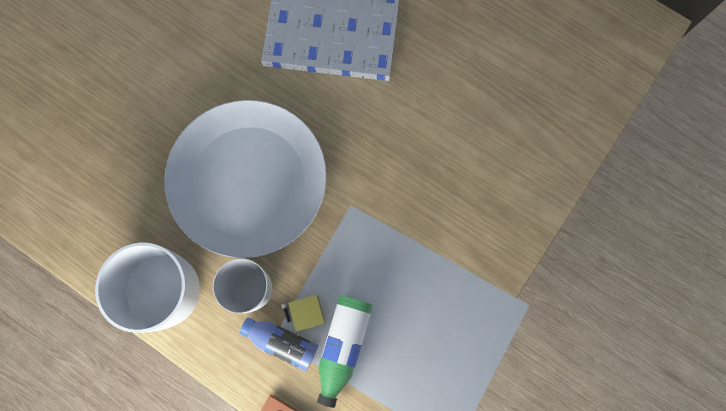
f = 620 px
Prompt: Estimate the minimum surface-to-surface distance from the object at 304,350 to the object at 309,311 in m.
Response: 0.005 m

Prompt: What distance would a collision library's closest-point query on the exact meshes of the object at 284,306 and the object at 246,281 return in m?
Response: 0.020 m

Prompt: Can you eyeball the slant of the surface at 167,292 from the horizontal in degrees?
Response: 0°

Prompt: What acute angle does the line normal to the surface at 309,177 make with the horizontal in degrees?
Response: 64°

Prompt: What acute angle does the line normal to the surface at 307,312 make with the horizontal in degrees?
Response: 90°

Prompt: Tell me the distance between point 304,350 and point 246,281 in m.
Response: 0.158 m

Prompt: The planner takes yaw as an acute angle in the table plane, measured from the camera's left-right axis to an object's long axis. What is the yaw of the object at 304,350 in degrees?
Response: 25°

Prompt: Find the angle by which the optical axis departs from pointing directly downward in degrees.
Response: 11°

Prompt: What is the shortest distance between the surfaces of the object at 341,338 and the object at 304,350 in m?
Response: 0.010 m

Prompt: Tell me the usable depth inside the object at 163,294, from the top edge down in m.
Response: 0.102 m

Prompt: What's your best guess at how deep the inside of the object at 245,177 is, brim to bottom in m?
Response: 0.029 m

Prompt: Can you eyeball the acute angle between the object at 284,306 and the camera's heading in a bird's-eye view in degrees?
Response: 20°

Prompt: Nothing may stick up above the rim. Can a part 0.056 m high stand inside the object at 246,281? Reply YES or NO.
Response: YES

